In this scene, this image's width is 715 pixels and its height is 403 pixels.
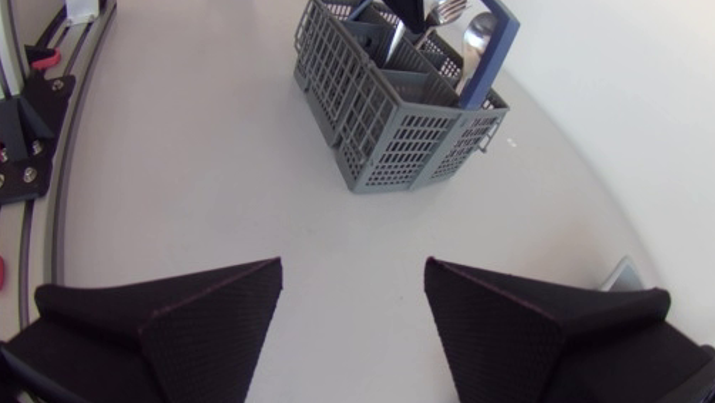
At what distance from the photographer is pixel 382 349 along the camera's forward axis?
0.774 feet

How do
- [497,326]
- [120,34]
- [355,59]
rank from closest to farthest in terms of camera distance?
[497,326] < [355,59] < [120,34]

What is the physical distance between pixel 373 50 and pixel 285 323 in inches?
12.01

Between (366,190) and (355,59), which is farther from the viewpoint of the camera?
(366,190)

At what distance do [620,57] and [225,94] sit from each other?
2.516ft

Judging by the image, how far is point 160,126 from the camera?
285 mm

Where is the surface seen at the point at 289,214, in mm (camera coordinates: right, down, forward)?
(-60, 12, 282)

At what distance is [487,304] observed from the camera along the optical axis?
0.234ft

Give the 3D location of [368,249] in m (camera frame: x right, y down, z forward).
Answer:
(0.009, 0.043, 0.287)

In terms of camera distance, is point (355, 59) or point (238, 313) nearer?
point (238, 313)

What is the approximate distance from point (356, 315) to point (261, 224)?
10.9 cm

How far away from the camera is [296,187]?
0.988ft

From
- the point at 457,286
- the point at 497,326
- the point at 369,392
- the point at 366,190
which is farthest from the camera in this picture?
the point at 366,190

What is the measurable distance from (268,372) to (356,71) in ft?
0.833

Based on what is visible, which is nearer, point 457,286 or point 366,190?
point 457,286

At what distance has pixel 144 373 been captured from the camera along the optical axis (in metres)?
0.042

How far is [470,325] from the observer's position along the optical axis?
7.9 centimetres

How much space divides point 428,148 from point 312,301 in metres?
0.171

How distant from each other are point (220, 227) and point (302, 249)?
0.235 ft

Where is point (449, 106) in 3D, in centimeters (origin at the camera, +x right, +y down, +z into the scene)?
(8.3, -8.6, 27.6)

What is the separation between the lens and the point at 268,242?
259 mm

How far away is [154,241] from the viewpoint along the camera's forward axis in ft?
0.725

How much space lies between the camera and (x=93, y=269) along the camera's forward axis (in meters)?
0.185
